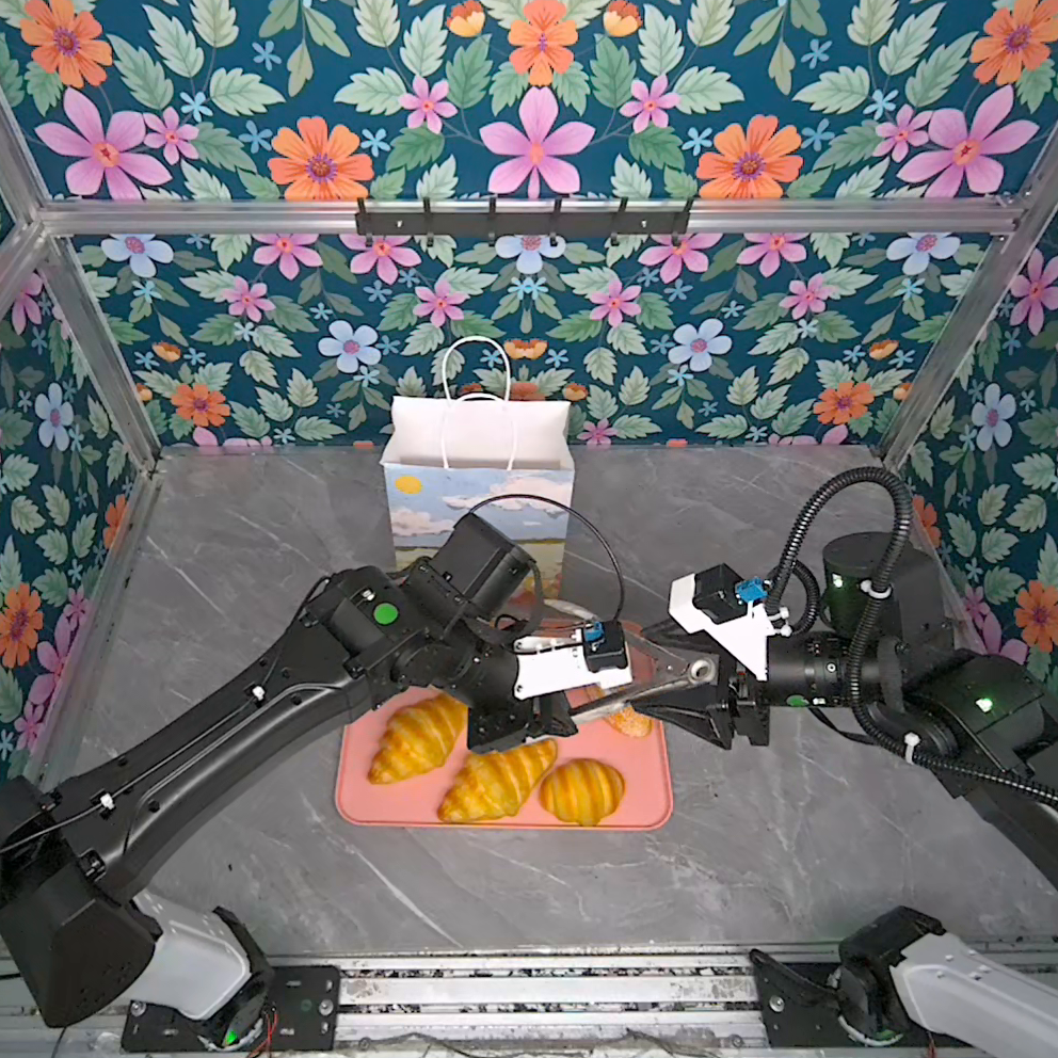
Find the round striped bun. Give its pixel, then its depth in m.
(583, 790), 0.845 m
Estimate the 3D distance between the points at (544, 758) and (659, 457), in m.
0.550
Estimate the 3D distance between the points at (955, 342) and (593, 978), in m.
0.940
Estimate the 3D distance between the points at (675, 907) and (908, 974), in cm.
24.1
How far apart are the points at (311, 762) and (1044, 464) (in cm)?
95.5
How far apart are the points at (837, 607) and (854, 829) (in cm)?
46.6
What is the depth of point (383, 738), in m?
0.919
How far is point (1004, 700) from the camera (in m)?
0.482
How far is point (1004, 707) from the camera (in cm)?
48.0
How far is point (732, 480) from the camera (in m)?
1.196
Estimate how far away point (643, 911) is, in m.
0.821
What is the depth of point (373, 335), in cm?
110.7
